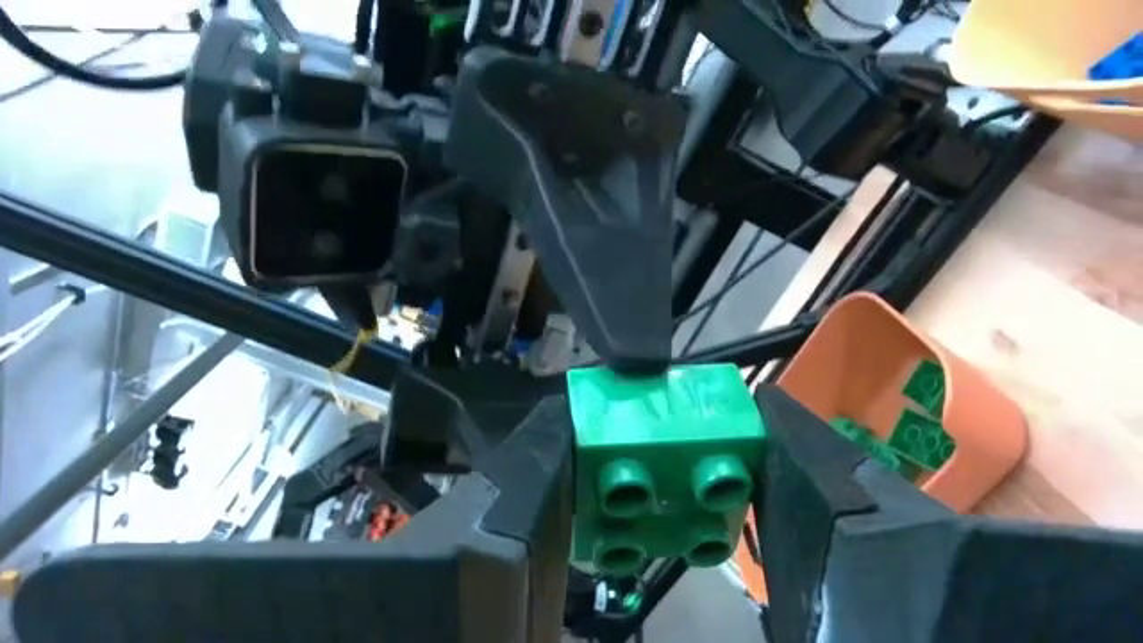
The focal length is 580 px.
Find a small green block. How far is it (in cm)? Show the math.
Position in the image: (926, 381)
Opposite edges: (924, 361), (924, 408)
Span in the image = 408 − 361 = 47 px
Physical span ≈ 3.4 cm
Distance from the camera = focal length × physical span / span in the image = 580 × 3.4 / 47 = 42.0 cm
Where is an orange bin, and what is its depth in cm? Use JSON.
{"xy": [850, 367], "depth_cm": 43.3}
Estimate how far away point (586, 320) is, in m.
0.108
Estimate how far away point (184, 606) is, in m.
0.036
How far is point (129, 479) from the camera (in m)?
3.510
